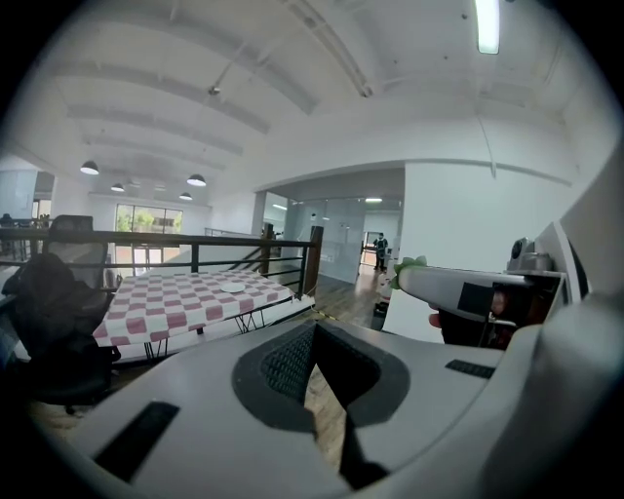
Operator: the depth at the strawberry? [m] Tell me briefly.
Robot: I can't tell, because I don't see any strawberry.
Operator: distance between point (213,176) and point (429,153)? [m] Tell me briefly.
Robot: About 6.91m, straight-line.
Operator: Locate the plate with one point.
Robot: (233,286)
